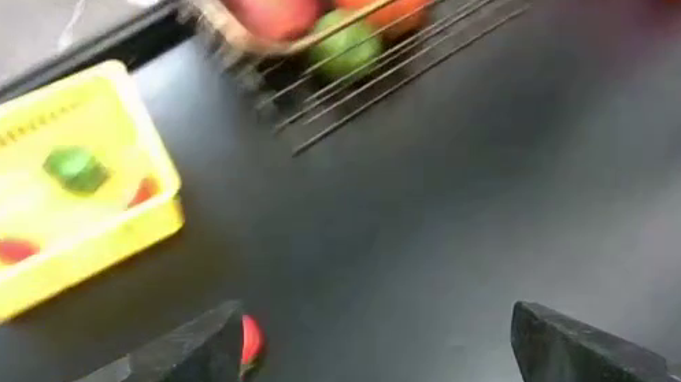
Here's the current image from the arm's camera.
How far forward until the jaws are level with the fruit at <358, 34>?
approximately 10.0 in
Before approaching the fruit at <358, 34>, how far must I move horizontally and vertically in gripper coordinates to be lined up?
right by 0.1 in, up by 3.4 in
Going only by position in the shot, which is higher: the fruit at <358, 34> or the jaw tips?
the fruit at <358, 34>
